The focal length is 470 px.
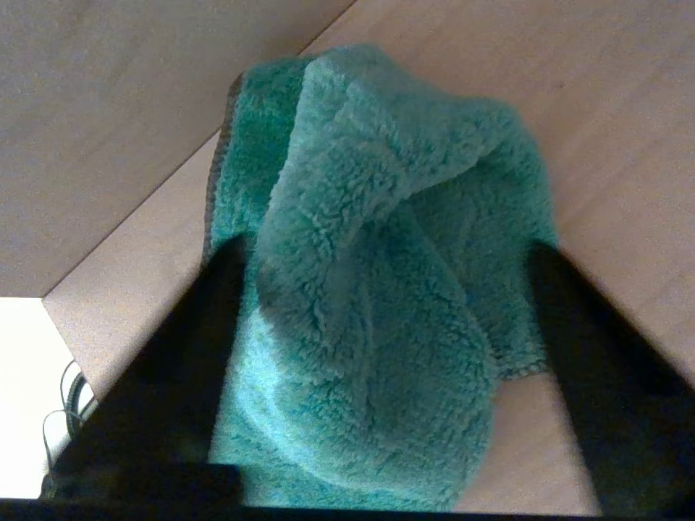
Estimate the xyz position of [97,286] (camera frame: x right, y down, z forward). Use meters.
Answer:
(-0.115, 0.012, 0.214)

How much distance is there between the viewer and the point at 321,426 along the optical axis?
0.120 metres

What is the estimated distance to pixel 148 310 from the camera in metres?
0.209

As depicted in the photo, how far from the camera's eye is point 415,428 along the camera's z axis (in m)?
0.141

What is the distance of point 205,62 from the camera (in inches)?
6.60

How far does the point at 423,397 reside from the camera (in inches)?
5.61

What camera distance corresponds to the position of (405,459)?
0.459ft

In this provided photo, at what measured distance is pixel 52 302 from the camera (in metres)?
0.220

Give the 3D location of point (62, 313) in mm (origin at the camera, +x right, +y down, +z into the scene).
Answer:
(-134, 25, 219)

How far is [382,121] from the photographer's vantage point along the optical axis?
0.387 ft

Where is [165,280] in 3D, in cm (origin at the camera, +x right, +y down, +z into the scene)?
(-8.0, 0.9, 20.7)

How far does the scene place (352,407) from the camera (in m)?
0.121

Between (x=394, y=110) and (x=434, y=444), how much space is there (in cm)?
9.9
